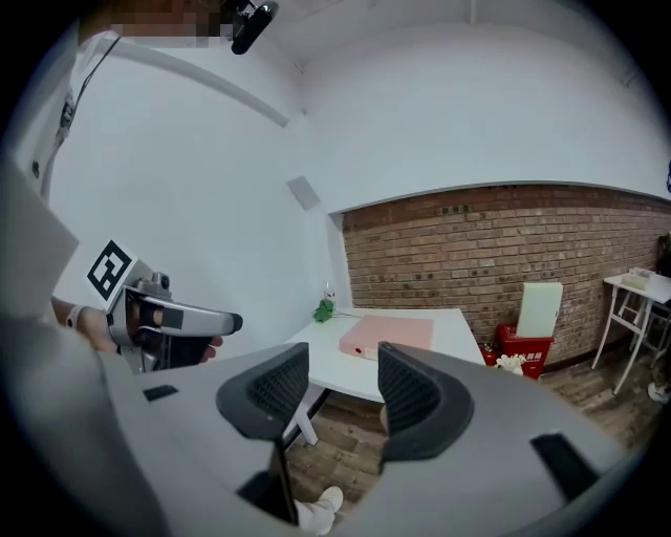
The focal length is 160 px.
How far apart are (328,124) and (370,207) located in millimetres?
743

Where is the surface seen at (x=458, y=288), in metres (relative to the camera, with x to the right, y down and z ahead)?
(0.801, 0.140, 0.892)

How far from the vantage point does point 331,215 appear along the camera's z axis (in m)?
1.135

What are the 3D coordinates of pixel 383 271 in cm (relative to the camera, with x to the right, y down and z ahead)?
(33.3, 2.4, 112.2)

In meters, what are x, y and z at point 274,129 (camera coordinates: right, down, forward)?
(-0.452, -0.992, 0.877)

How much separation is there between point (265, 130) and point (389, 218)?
3.462ft

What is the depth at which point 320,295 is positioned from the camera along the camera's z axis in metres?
1.113

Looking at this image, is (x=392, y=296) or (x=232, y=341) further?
(x=392, y=296)

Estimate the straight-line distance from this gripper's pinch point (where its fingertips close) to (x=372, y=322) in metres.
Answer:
0.633

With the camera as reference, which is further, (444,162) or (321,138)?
(321,138)

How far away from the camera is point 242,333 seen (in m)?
0.632

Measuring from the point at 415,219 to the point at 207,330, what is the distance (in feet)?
3.716

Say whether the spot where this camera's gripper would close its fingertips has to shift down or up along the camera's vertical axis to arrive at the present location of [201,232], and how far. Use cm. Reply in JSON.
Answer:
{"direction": "up", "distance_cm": 19.9}

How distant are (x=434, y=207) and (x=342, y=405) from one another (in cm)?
158.5

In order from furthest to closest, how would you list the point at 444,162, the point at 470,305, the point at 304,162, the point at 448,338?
the point at 304,162 → the point at 470,305 → the point at 444,162 → the point at 448,338

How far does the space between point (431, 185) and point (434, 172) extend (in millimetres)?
80

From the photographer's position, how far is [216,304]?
0.554m

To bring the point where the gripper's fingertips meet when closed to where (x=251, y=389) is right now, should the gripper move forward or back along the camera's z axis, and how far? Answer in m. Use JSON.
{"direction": "back", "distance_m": 0.050}

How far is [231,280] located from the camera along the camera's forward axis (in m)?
0.626

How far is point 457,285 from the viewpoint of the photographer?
0.893 meters

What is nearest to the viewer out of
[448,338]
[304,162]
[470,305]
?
[448,338]

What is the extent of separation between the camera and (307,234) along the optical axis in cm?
110.2

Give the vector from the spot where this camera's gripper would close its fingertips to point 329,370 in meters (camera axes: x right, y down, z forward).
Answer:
(-0.019, 0.307, 0.390)

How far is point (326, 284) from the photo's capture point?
1.020 meters

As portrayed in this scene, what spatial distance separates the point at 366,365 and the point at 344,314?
1.491 ft

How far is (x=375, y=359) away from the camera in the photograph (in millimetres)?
501
